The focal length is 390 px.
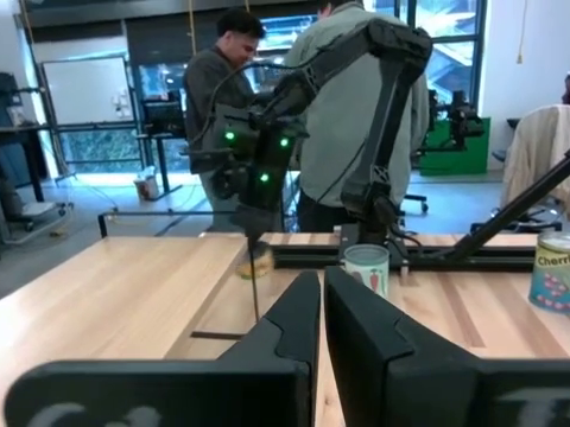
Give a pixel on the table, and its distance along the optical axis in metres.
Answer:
(154, 285), 0.365 metres

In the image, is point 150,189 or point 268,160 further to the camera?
point 150,189

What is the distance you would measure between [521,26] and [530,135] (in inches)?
75.10

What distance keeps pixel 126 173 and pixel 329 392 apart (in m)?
4.28

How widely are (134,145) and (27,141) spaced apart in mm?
1012

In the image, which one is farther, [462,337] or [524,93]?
[524,93]

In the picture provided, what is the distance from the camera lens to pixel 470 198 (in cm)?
355.3

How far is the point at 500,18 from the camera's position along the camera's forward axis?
3774mm

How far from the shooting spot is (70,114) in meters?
4.20

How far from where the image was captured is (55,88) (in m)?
4.16

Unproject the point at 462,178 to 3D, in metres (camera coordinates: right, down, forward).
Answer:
(1.791, -0.353, 3.881)

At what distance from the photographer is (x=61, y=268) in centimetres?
41.4

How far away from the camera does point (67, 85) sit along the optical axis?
4133 mm

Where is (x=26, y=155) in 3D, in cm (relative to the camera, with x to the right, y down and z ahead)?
(-258.2, -57.5, 379.9)

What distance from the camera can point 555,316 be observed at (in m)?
0.53

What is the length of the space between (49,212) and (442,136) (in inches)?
133.90

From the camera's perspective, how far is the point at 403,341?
6.4 centimetres

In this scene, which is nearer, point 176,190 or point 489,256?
point 489,256
